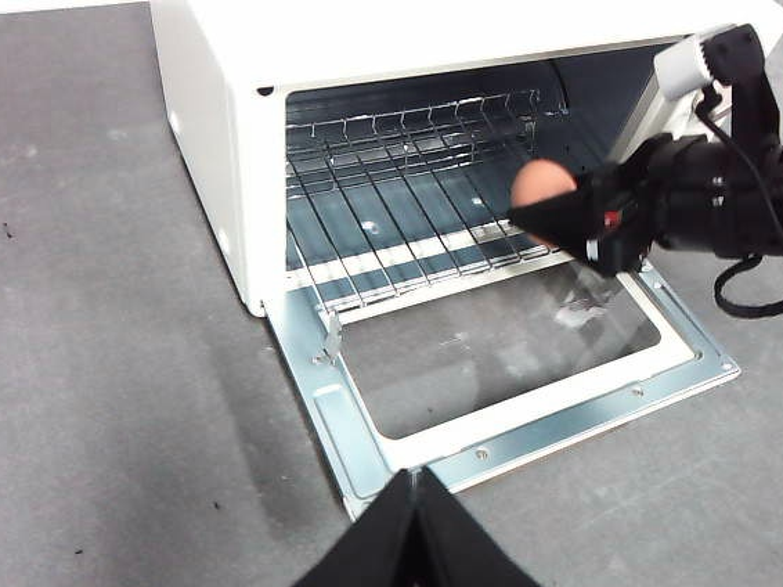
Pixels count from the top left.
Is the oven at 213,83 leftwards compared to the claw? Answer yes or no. Yes
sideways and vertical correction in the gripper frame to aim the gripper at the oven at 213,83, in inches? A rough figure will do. Left: 4 in; up: 3 in
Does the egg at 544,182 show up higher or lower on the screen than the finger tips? Higher
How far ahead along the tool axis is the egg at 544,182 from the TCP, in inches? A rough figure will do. 13 in
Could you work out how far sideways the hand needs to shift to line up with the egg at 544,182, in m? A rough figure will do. Right: 0.09 m
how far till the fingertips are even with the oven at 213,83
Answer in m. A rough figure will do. 0.22 m
